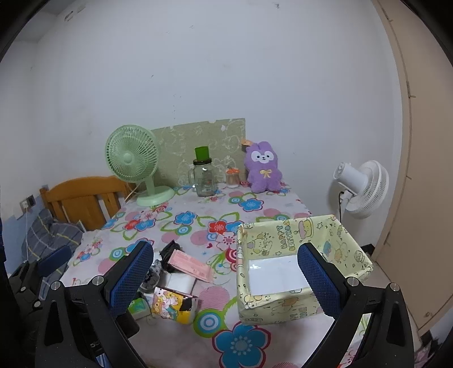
Q: Which direction, left or right, is a sideways-moving arm going if it passes over the white fan before the purple plush?
[A] right
[B] left
A: [B]
Q: Does moving the white fan a short way to the right in the image take it farther from the purple plush?
[A] no
[B] yes
A: [B]
